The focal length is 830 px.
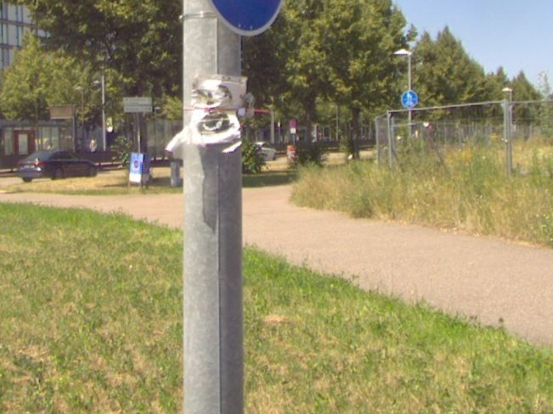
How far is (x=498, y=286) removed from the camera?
349 inches

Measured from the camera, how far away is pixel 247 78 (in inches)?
1568

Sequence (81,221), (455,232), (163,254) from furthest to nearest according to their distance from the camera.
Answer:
(81,221) → (455,232) → (163,254)

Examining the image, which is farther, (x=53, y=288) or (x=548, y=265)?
(x=548, y=265)

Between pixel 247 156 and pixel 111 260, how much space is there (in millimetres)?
30982

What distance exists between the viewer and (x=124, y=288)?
769 centimetres

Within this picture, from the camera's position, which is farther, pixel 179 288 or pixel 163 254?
pixel 163 254

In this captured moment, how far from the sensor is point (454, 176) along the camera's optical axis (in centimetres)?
1670

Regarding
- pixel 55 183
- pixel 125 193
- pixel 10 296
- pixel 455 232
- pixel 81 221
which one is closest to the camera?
pixel 10 296

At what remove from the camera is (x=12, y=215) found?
16837 mm

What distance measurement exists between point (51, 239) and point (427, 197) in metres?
6.25

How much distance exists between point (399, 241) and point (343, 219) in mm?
3466

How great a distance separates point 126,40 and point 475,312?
2237 centimetres

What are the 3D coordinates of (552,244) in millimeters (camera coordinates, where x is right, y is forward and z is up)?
(3395, 11419, -436)

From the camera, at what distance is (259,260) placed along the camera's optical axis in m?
9.03

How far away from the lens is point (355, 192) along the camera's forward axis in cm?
1609

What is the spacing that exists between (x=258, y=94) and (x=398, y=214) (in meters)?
28.1

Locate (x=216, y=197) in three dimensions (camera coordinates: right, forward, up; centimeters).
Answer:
(-169, 2298, 25)

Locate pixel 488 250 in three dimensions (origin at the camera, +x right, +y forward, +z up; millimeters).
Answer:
(2619, 11382, -515)

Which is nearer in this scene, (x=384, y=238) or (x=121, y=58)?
(x=384, y=238)

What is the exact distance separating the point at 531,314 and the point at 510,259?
10.3 ft

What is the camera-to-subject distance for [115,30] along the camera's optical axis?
2958 cm

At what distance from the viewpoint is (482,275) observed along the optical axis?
9561 millimetres
